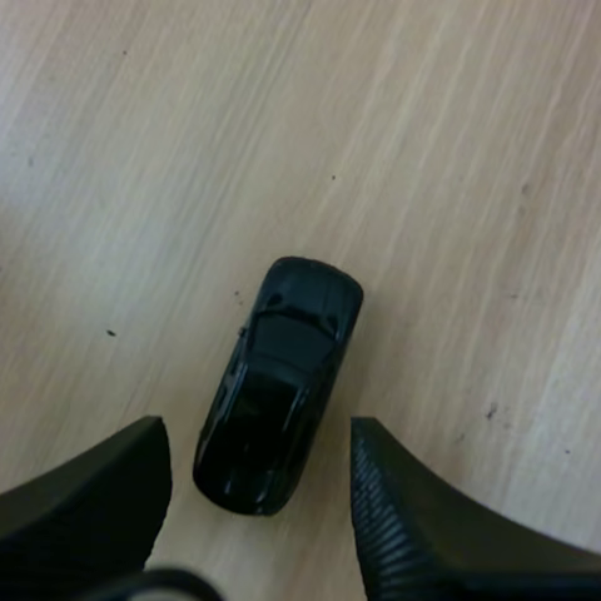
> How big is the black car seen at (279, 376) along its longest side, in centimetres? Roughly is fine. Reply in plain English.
The physical length of the black car seen at (279, 376) comes to roughly 7 centimetres.
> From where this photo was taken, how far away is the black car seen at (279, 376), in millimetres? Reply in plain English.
The z-distance from the camera to the black car seen at (279, 376) is 121 millimetres.
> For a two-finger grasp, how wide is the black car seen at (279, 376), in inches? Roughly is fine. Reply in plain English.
The real width of the black car seen at (279, 376) is roughly 1 inch.
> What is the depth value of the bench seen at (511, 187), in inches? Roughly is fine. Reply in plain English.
The z-distance from the camera to the bench seen at (511, 187) is 6 inches.
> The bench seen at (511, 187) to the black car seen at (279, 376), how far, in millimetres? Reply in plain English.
The segment joining the bench seen at (511, 187) and the black car seen at (279, 376) has a length of 88 millimetres.
